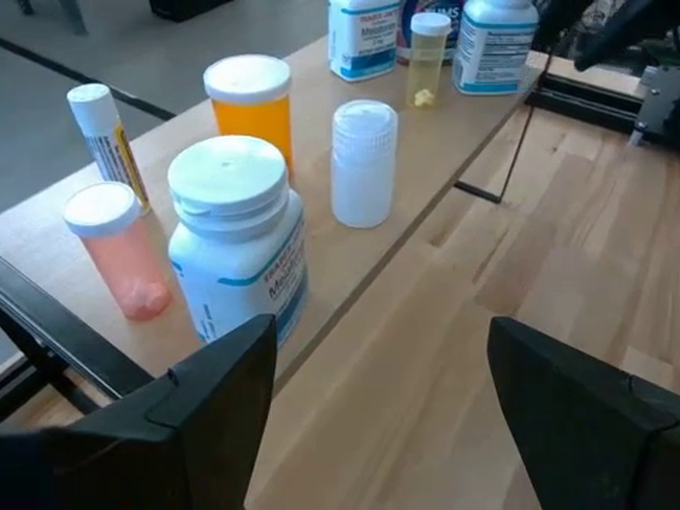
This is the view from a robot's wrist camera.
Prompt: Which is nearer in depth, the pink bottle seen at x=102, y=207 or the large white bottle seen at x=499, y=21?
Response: The pink bottle.

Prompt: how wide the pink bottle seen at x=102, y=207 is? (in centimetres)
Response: 2.3 cm.

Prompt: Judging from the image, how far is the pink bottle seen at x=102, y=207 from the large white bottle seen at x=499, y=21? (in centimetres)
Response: 29.3 cm.

